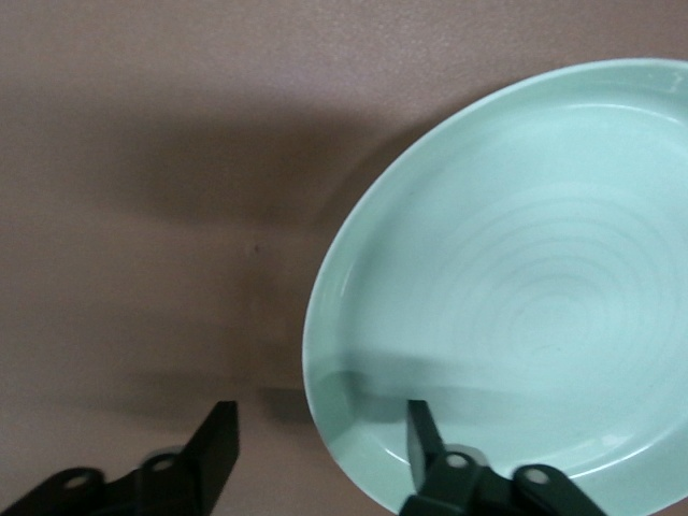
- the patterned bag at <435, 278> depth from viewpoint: no patterned bag in this image
- the spot at <84, 151> depth (from camera): 5 inches
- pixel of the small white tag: can't see any small white tag
- measured depth of the spot at <488, 272>: 6 inches
